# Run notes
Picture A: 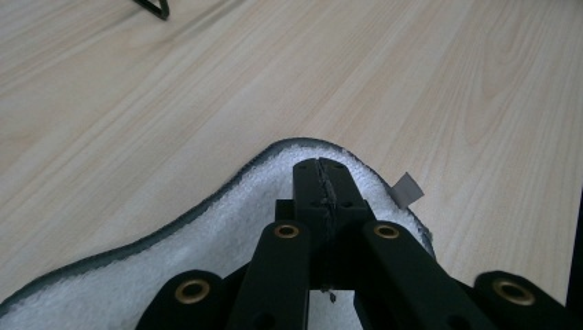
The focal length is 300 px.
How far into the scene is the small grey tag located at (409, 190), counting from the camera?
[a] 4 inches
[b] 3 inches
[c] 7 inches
[a]
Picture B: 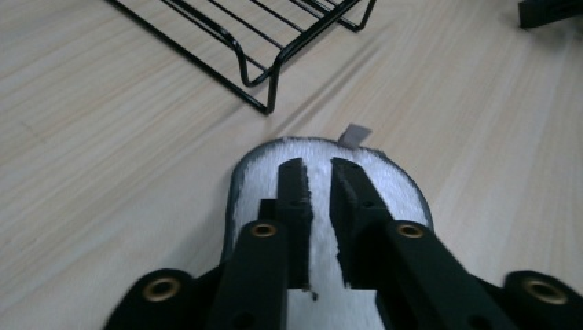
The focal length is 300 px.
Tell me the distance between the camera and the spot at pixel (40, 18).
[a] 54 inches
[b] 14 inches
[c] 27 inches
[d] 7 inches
[d]
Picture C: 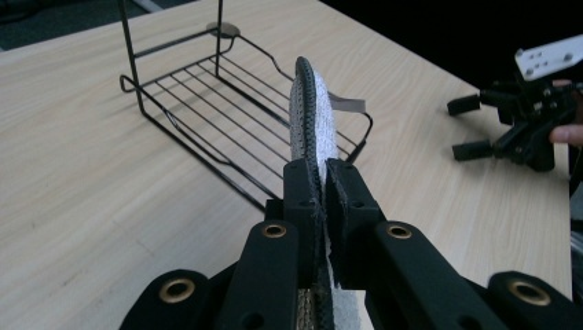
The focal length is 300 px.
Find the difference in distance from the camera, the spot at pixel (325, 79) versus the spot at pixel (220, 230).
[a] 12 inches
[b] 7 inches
[b]
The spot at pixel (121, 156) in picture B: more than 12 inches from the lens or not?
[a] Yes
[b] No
[b]
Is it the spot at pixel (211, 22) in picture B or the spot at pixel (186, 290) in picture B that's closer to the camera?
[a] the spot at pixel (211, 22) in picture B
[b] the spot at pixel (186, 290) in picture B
[b]
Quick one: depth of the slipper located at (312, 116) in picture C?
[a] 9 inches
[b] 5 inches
[b]
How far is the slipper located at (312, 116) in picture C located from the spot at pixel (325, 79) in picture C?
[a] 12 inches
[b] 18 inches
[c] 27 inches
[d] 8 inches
[a]
